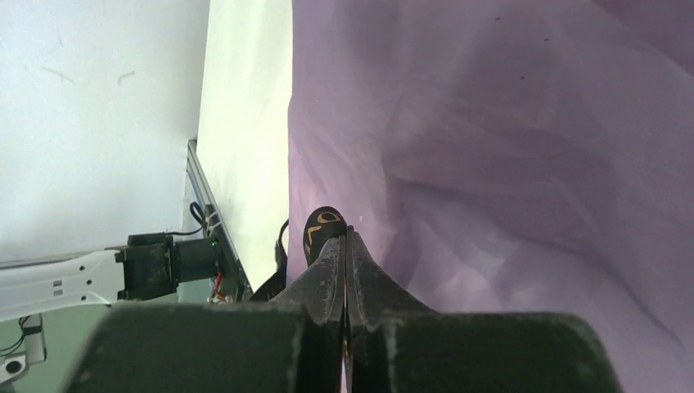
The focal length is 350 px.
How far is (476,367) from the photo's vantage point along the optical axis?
0.030 metres

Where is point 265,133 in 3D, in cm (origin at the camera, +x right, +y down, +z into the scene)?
(-9.5, -7.1, 39.5)

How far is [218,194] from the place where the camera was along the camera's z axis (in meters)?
0.576

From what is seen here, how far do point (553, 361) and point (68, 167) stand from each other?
837 mm

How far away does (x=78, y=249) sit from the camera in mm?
758

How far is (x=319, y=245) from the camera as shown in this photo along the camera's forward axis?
14.2cm

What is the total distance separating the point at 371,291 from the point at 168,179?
80.1 centimetres

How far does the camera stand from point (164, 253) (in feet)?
1.572

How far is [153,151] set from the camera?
72.1 centimetres

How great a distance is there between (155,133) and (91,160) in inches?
4.98

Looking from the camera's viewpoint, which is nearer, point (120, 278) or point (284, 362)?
point (284, 362)

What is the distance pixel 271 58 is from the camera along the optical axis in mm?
371

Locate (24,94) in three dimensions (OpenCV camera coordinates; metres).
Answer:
(-0.528, -0.166, 0.566)

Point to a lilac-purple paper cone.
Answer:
(507, 155)

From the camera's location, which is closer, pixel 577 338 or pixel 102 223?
pixel 577 338

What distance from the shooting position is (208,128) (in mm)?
609

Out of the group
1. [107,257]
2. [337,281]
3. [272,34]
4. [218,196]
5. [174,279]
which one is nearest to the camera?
[337,281]

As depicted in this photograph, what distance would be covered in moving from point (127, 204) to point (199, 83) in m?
0.311
